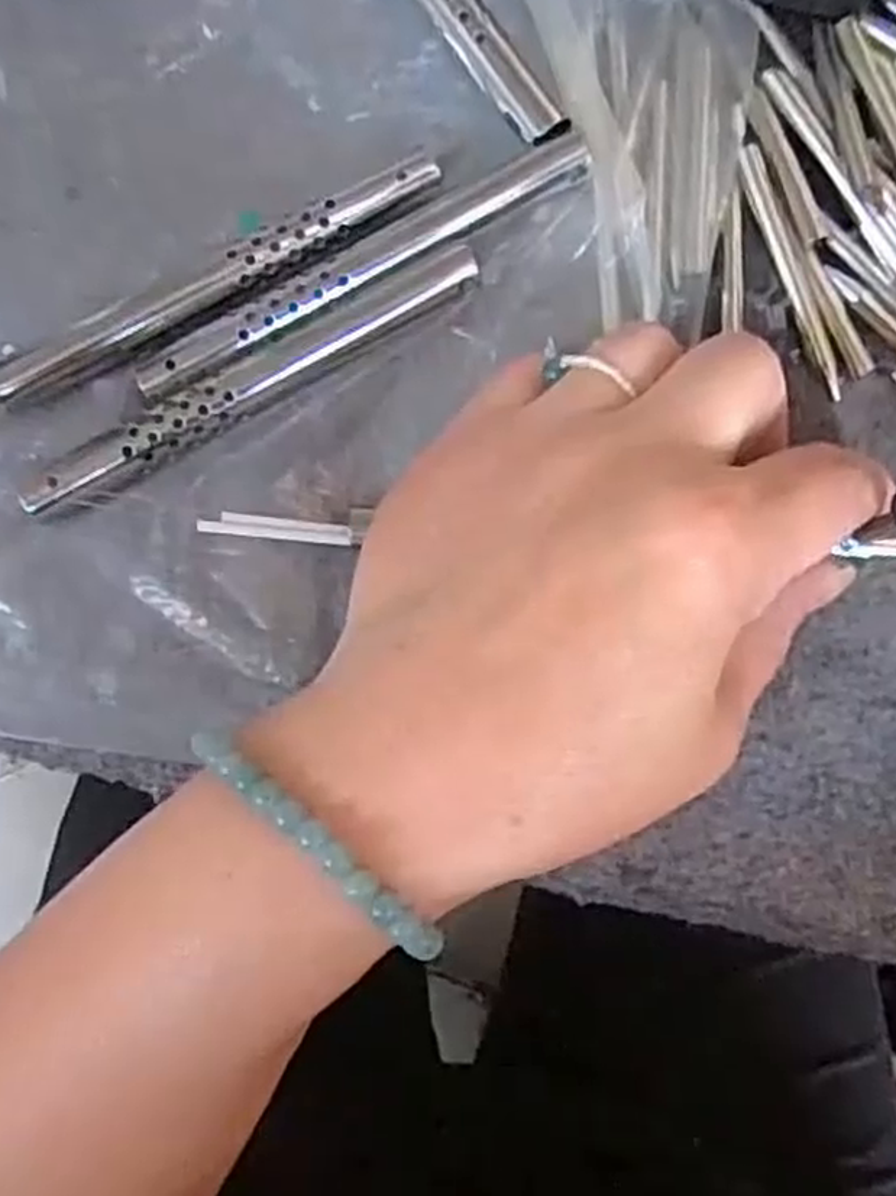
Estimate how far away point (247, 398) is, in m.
0.210
